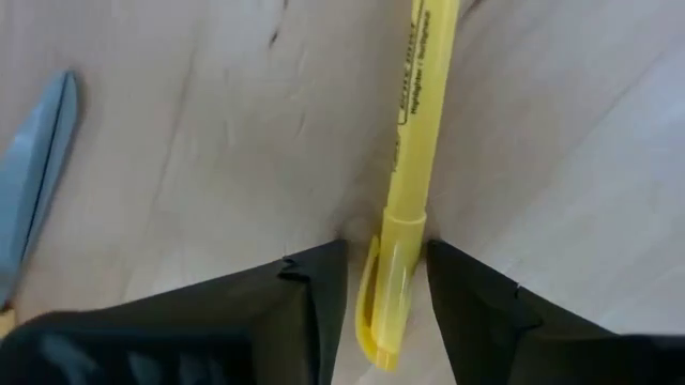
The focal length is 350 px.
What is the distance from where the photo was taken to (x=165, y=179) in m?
0.082

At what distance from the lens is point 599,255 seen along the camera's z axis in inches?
3.64

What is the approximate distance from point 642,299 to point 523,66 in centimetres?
8.1

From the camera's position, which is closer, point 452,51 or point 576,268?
point 452,51

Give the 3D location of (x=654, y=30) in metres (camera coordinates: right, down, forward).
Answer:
(0.061, -0.033, 0.068)

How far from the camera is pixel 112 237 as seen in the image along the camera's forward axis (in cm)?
9.0

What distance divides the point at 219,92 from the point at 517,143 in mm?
66

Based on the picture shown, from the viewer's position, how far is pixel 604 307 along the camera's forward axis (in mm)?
101

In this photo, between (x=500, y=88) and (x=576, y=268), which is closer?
(x=500, y=88)

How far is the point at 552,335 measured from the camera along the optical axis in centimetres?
5.4

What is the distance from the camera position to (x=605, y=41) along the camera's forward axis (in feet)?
0.226

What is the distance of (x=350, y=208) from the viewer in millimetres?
86

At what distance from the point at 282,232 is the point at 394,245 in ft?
0.095

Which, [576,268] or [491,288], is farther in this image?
[576,268]

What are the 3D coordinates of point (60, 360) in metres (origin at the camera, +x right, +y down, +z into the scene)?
(-0.030, 0.017, 0.036)

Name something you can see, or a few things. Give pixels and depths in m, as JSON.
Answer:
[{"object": "yellow marker", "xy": [404, 160], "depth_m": 0.081}]

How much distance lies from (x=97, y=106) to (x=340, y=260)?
0.214 feet

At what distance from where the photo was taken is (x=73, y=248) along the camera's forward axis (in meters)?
0.091
